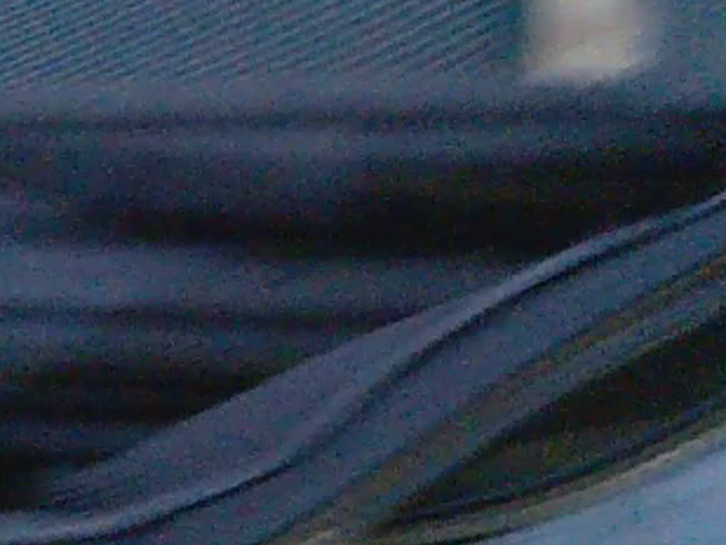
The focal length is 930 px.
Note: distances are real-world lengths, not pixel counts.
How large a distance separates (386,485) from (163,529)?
0.68 inches

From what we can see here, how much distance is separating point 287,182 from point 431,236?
0.054 ft

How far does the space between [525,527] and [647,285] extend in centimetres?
2.3

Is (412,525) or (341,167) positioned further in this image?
(341,167)

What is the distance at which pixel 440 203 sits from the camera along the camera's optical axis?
0.099 m

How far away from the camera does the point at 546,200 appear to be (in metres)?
0.100

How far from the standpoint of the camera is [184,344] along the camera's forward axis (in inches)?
3.51

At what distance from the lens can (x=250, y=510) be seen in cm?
6.9

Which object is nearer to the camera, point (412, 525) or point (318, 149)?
point (412, 525)

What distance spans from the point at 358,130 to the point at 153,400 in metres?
0.034

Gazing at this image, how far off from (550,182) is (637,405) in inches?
1.25

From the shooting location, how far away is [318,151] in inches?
3.80

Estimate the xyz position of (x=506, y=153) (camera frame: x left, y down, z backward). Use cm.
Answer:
(-1.4, -1.2, -9.7)

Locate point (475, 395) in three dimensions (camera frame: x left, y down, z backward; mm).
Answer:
(-8, 9, -68)

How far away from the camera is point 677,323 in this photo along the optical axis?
2.78 inches

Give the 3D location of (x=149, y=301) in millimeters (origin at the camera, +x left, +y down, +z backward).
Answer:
(21, 3, -89)

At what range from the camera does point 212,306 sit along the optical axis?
0.297 feet

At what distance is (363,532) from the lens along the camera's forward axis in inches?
2.83

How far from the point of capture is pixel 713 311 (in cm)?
7.1
